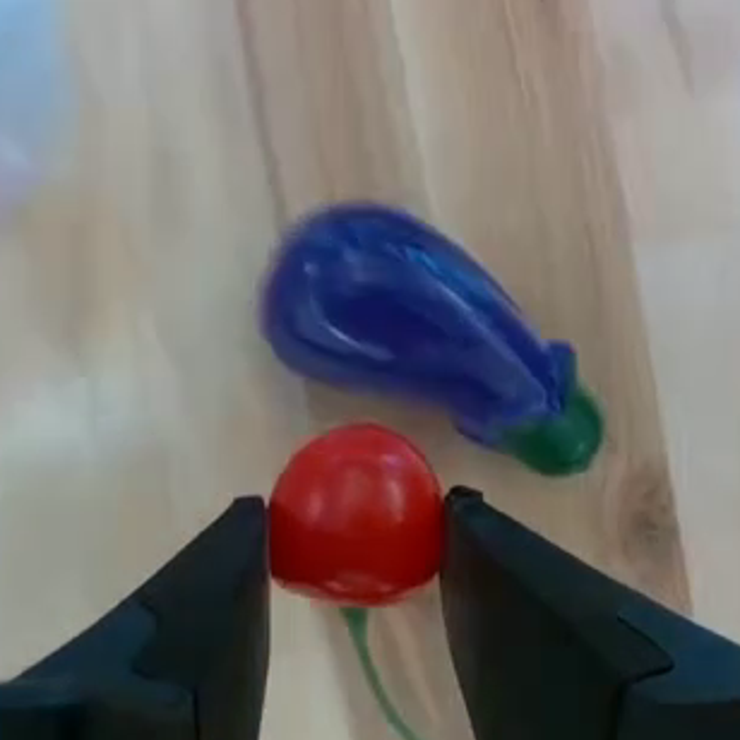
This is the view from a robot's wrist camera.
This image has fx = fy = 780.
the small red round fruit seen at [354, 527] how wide 2 cm
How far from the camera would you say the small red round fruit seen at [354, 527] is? 10 cm
